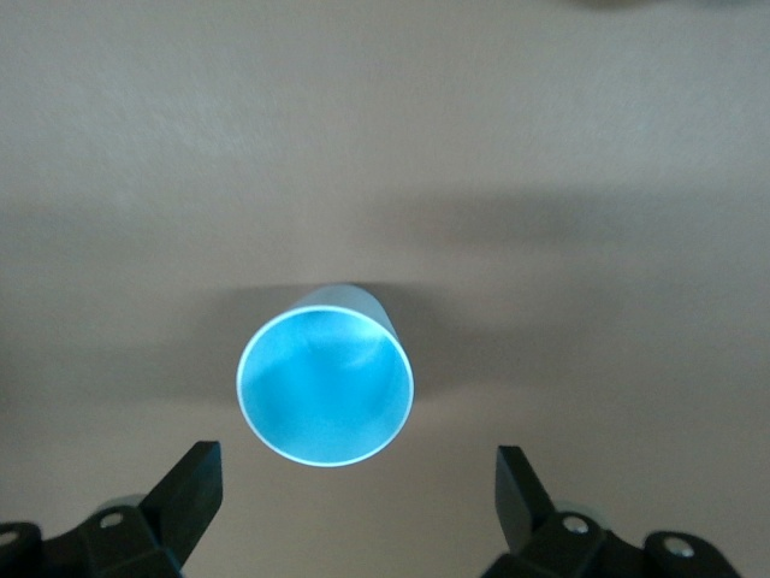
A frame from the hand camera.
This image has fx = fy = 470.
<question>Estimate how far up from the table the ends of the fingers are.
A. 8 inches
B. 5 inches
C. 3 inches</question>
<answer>B.</answer>
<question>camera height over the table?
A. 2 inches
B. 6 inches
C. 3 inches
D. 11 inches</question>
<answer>D.</answer>
